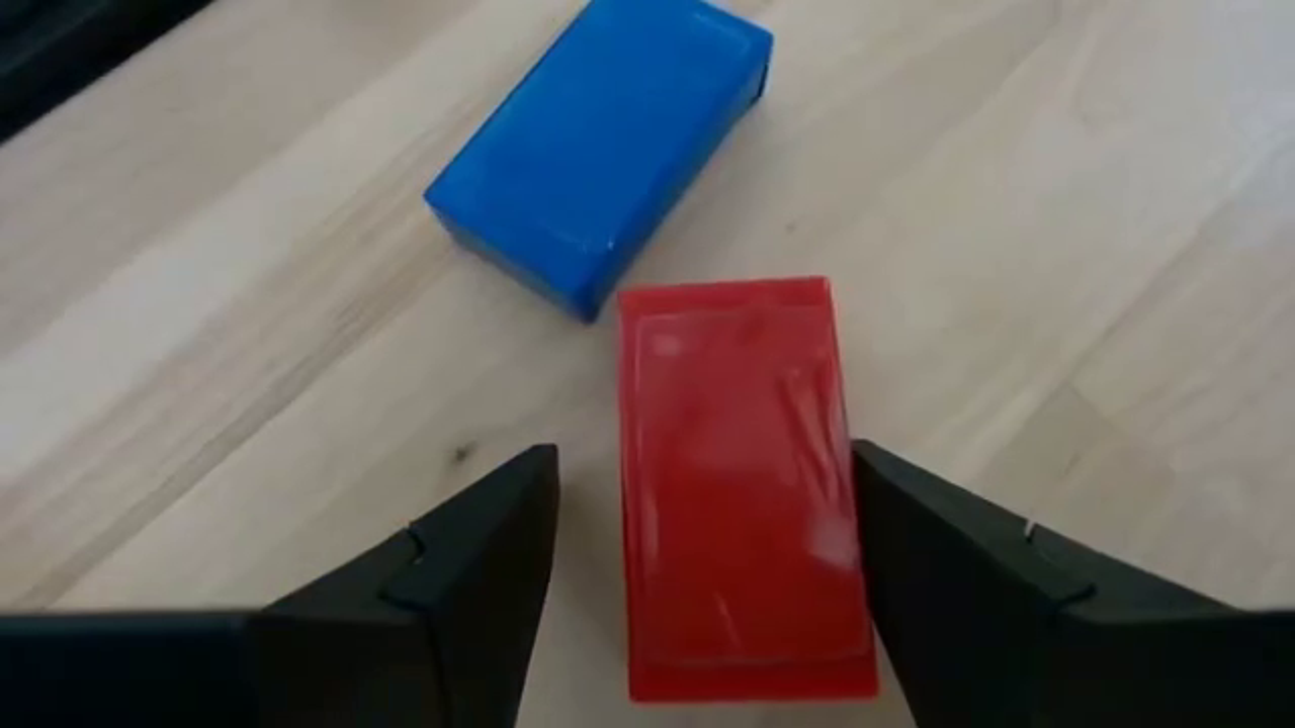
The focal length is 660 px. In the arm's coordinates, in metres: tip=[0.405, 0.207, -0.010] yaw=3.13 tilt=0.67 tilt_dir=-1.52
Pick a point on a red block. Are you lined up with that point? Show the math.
Red block: pixel (747, 482)
Where the gripper would land if it went straight down: (708, 472)
Gap right in the image ≈ 0.005 m
Gap up in the image ≈ -0.004 m
Image right, in the arm's axes = (cos(yaw), sin(yaw)) = (cos(3.13), sin(3.13)) = (-1.000, 0.012)
Image up, in the arm's axes = (-sin(yaw), cos(yaw)) = (-0.012, -1.000)
Move = gap right × image right + gap up × image up = 0.005 × (-1.000, 0.012) + (-0.004) × (-0.012, -1.000) = (-0.005, 0.004) m
New position = tip + move = (0.405, 0.207) + (-0.005, 0.004) = (0.400, 0.211) m
Length of the move = √((-0.005)² + 0.004²) = 0.006 m
Lined up (within 0.02 m)? 0.006 < 0.02, so yes
